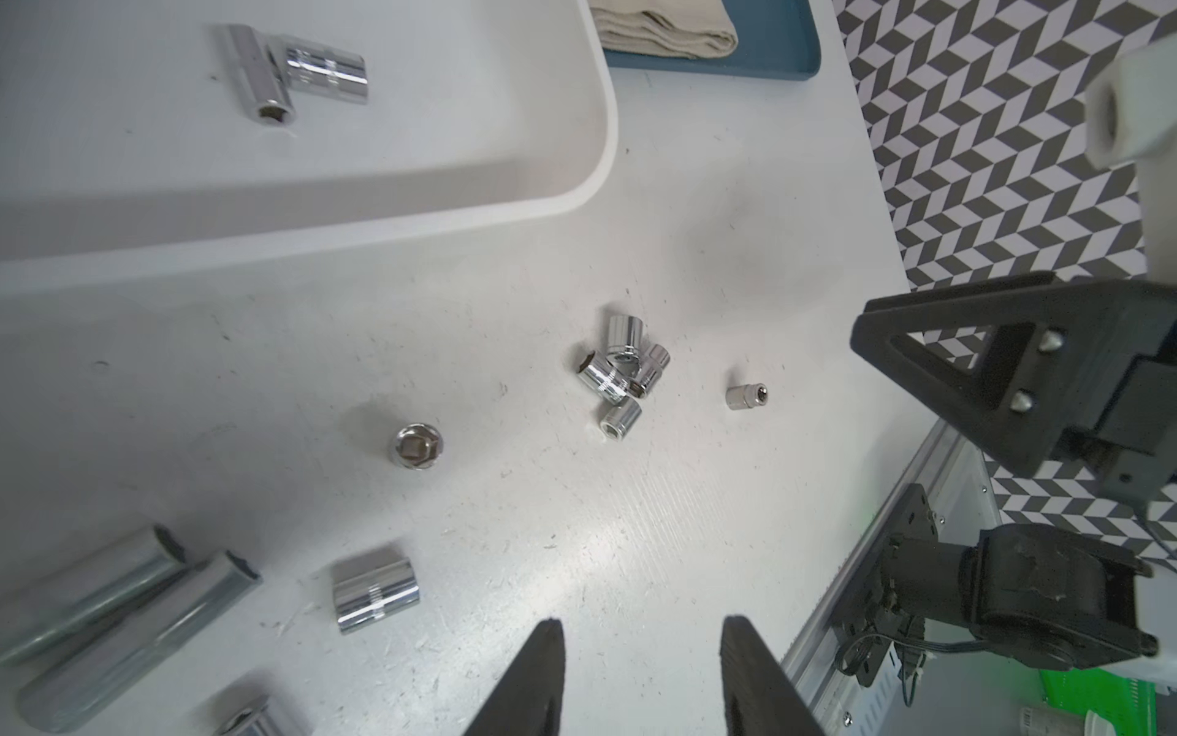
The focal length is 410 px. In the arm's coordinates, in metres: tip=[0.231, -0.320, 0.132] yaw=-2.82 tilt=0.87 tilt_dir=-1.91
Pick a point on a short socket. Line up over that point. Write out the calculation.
Short socket: pixel (598, 371)
Where the gripper would land: (466, 544)
Offset right in the image ≈ 0.061 m
Offset up in the image ≈ 0.078 m
Image right, in the arm's axes = (cos(yaw), sin(yaw)) = (cos(-2.82), sin(-2.82)) = (-0.949, -0.316)
Image up, in the arm's axes = (-sin(yaw), cos(yaw)) = (0.316, -0.949)
Move = offset right · image right + offset up · image up = 0.061 · (-0.949, -0.316) + 0.078 · (0.316, -0.949) = (-0.033, -0.093) m
Target = tip + move = (0.231, -0.320) + (-0.033, -0.093) = (0.198, -0.413) m
Length of the move = √((-0.033)² + (-0.093)²) = 0.099 m
Lined up before moving (within 0.02 m)? 0.099 ≥ 0.02, so no
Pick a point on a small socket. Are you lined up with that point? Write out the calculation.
Small socket: pixel (623, 415)
Where the gripper would land: (466, 544)
Offset right in the image ≈ 0.077 m
Offset up in the image ≈ 0.057 m
Image right, in the arm's axes = (cos(yaw), sin(yaw)) = (cos(-2.82), sin(-2.82)) = (-0.949, -0.316)
Image up, in the arm's axes = (-sin(yaw), cos(yaw)) = (0.316, -0.949)
Move = offset right · image right + offset up · image up = 0.077 · (-0.949, -0.316) + 0.057 · (0.316, -0.949) = (-0.055, -0.078) m
Target = tip + move = (0.231, -0.320) + (-0.055, -0.078) = (0.176, -0.398) m
Length of the move = √((-0.055)² + (-0.078)²) = 0.095 m
Lined up (within 0.02 m)? 0.095 ≥ 0.02, so no
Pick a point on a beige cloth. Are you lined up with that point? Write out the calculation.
Beige cloth: pixel (688, 29)
Where the gripper would land: (466, 544)
Offset right in the image ≈ 0.112 m
Offset up in the image ≈ 0.291 m
Image right, in the arm's axes = (cos(yaw), sin(yaw)) = (cos(-2.82), sin(-2.82)) = (-0.949, -0.316)
Image up, in the arm's axes = (-sin(yaw), cos(yaw)) = (0.316, -0.949)
Move = offset right · image right + offset up · image up = 0.112 · (-0.949, -0.316) + 0.291 · (0.316, -0.949) = (-0.014, -0.312) m
Target = tip + move = (0.231, -0.320) + (-0.014, -0.312) = (0.217, -0.632) m
Length of the move = √((-0.014)² + (-0.312)²) = 0.312 m
Lined up (within 0.02 m)? 0.312 ≥ 0.02, so no
